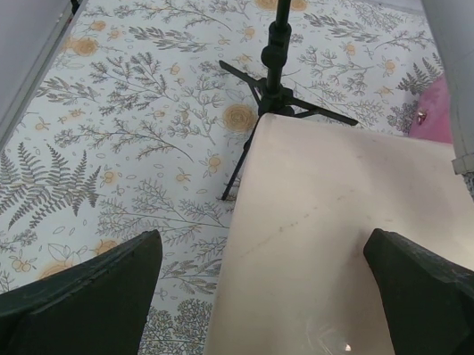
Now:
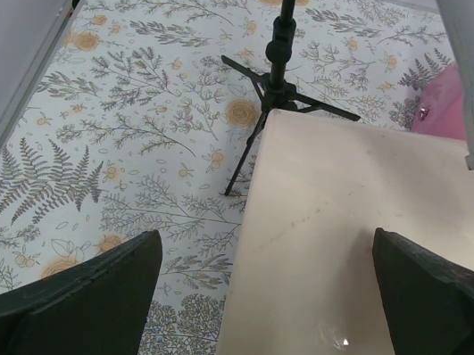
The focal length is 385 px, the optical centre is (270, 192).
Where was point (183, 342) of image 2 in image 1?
[179, 348]
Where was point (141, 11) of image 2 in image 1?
[140, 16]
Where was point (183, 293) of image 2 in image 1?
[179, 298]
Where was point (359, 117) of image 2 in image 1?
[356, 121]
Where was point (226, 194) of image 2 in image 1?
[223, 199]
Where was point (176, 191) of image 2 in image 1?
[173, 195]
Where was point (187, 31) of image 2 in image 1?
[186, 36]
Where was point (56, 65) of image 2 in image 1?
[55, 70]
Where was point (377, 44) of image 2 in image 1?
[375, 48]
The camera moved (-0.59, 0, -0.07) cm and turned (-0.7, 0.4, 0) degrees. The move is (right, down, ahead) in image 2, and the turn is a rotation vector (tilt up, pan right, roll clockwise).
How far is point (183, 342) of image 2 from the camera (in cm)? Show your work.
Same point in image 1: (179, 348)
Lens distortion: small
With the camera's turn undone = (179, 348) rotated by (0.7, -0.4, 0) degrees = (177, 343)
Shift in x = 177 − 183 = -6 px, too small to triangulate
Depth by eye ≈ 36.4 cm
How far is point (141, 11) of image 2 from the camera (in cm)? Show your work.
Same point in image 1: (140, 16)
Lens distortion: small
With the camera's turn undone = (140, 16) rotated by (0.7, -0.4, 0) degrees = (136, 10)
Shift in x = 136 − 141 = -5 px, too small to triangulate
Depth by eye ≈ 51.1 cm
